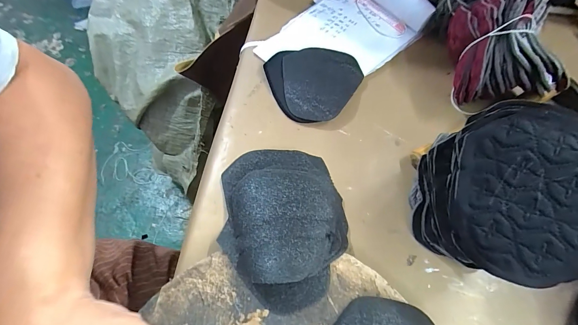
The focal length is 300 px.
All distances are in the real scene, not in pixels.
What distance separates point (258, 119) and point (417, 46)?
248mm

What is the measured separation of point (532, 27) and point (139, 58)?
77.1 centimetres

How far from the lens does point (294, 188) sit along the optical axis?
11.33 inches

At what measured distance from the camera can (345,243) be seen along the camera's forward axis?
27.3 centimetres

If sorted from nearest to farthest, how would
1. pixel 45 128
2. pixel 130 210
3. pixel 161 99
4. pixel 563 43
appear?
pixel 45 128
pixel 563 43
pixel 161 99
pixel 130 210

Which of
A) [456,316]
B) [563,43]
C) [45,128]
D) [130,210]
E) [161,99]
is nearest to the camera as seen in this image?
[45,128]

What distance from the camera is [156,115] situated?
781 millimetres

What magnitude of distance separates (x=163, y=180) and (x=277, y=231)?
3.008 feet

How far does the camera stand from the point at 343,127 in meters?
0.347

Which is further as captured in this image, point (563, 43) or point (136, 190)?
point (136, 190)

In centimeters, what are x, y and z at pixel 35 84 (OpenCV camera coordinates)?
(-19.8, -6.1, 23.6)

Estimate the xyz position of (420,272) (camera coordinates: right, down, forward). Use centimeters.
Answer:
(12.0, 10.1, 27.5)

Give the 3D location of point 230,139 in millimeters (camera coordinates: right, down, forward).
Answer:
(-65, -26, 337)

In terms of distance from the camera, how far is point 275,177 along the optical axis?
296mm

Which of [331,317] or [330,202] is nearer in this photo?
[331,317]

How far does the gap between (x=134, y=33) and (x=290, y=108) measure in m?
0.613

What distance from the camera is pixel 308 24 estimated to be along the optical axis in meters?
0.406

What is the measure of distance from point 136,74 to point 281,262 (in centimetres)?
70.6

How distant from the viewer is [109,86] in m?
0.791

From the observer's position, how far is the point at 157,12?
73.9 cm

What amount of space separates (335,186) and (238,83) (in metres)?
0.182

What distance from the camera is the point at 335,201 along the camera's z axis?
297 millimetres

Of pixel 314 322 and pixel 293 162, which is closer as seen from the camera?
pixel 314 322
